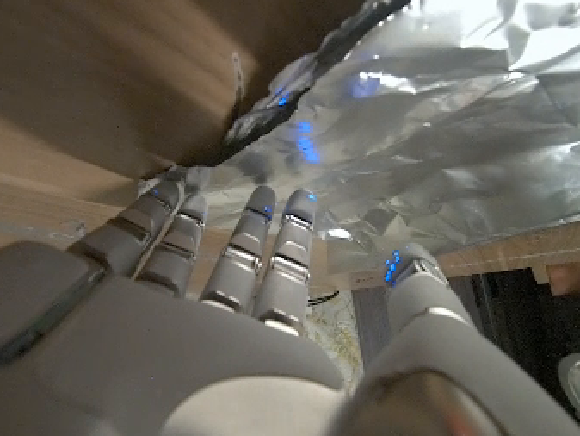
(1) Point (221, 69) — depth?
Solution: Roughly 11 centimeters.
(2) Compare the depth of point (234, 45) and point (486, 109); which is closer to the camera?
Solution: Point (234, 45).
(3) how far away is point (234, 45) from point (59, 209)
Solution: Roughly 16 centimeters.
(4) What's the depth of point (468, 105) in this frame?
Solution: Roughly 13 centimeters.
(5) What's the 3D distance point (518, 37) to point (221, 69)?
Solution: Roughly 8 centimeters.
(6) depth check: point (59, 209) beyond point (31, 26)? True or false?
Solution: True.
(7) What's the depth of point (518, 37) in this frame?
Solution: Roughly 11 centimeters.
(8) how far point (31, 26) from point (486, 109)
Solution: Roughly 13 centimeters.
